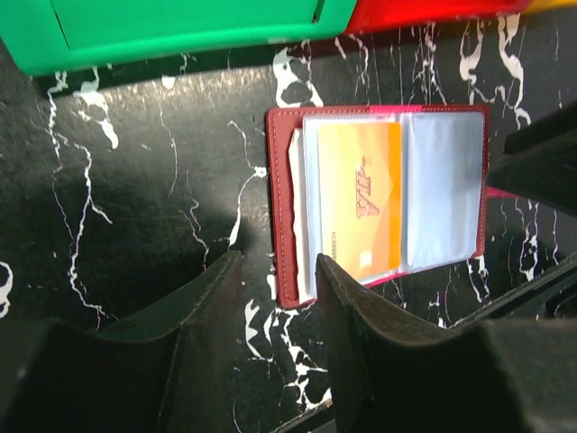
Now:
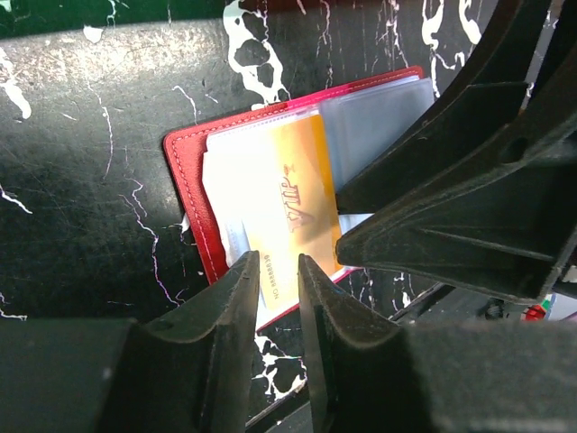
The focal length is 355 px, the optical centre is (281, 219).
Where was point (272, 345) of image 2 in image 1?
[305, 355]
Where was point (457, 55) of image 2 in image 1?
[497, 89]
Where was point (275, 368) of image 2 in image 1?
[307, 378]
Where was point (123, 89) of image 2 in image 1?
[188, 125]
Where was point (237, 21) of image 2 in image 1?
[285, 67]
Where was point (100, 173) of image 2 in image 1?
[165, 193]
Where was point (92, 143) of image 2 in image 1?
[161, 168]
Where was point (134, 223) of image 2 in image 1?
[190, 235]
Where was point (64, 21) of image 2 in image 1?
[148, 73]
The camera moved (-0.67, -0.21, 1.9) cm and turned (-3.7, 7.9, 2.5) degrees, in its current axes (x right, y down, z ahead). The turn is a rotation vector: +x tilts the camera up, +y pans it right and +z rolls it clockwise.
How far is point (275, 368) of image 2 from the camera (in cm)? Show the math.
Same point in image 1: (307, 378)
Lens distortion: small
Corrected for the turn = (307, 378) rotated by (3.7, -7.9, -2.5) degrees = (264, 351)
Shift in y = 351 - 368 = -17 px
Pixels from centre = 351 - 219 = 132 px
Depth = (focal length * move down - pixels from centre * move ahead) / shift = (355 * (-0.21) - 132 * 1.9) / (-17) = (-74.55 - 250.8) / (-17) = -325.35 / (-17) = 19.1 cm
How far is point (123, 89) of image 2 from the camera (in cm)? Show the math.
Same point in image 1: (188, 125)
Lens distortion: small
Corrected for the turn = (188, 125) rotated by (3.7, -7.9, -2.5) degrees = (126, 100)
Shift in y = 100 - 89 = 11 px
Pixels from centre = 100 - 219 = -119 px
Depth = (focal length * move down - pixels from centre * move ahead) / shift = (355 * (-0.21) - (-119) * 1.9) / 11 = (-74.55 - (-226.1)) / 11 = 151.55 / 11 = 13.8 cm
